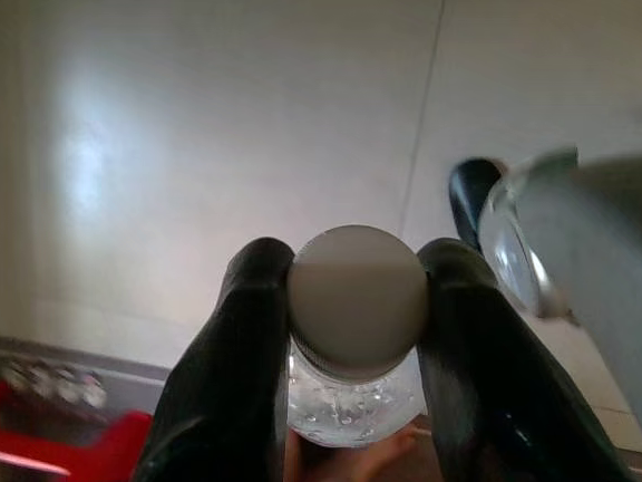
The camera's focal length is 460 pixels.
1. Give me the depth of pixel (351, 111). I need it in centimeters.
About 60.5 cm
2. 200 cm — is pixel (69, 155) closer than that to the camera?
Yes
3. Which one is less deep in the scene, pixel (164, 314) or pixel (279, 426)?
Pixel (279, 426)
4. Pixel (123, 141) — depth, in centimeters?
About 68.5 cm
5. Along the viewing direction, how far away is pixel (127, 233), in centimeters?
About 72.3 cm
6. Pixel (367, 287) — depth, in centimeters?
About 8.4 cm
